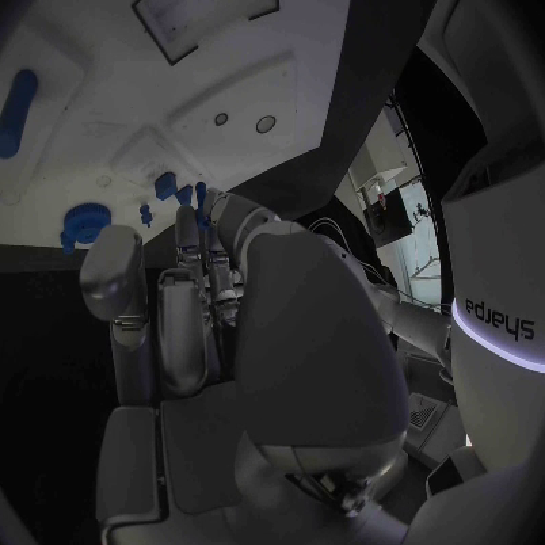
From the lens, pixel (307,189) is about 43.1 centimetres away.
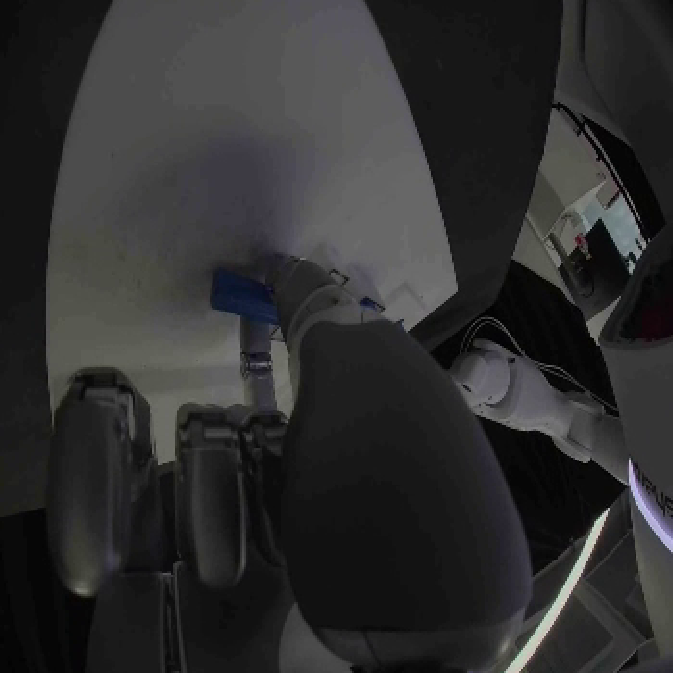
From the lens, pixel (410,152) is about 11.7 centimetres away.
